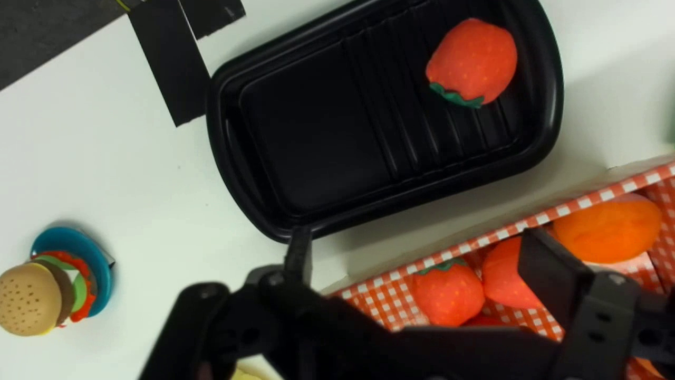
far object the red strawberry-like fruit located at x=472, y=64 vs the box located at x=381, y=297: The box.
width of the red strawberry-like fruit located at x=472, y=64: 5.1 centimetres.
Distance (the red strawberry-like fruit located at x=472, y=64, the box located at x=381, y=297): 19.9 centimetres.
